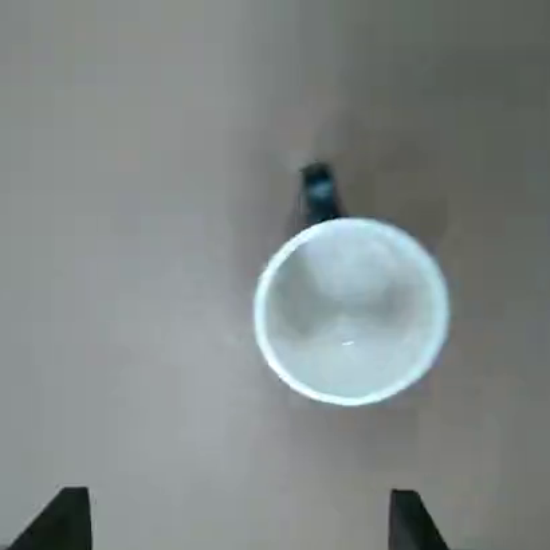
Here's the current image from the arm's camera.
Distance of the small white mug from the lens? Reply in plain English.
The small white mug lies at roughly 340 millimetres from the camera.

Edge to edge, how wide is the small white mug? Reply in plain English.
The small white mug has a width of 98 millimetres.

